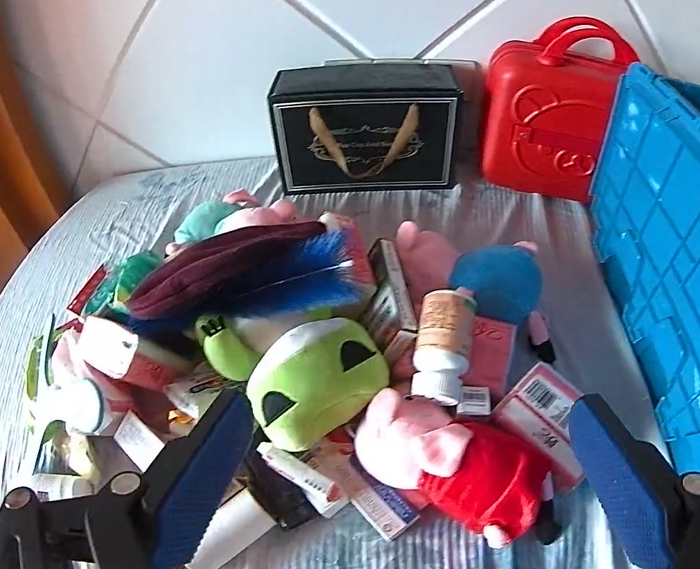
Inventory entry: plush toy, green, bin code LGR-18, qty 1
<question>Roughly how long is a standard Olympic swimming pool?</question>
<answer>50 metres</answer>
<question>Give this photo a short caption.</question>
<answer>Gripper over a pile of plush toys and boxes</answer>
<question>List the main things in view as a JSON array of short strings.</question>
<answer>["black gift box", "red case", "blue plastic crate", "green plush toy", "pink pig plush toys", "pill bottle", "small cartons", "dark red and blue fluffy item", "gripper fingers"]</answer>
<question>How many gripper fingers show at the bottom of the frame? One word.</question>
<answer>Two</answer>
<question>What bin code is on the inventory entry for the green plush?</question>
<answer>The bin code is LGR-18.</answer>
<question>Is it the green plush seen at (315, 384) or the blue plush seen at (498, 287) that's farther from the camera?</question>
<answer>The blue plush is deeper.</answer>
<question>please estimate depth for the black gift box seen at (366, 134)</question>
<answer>The depth is 61.2 centimetres.</answer>
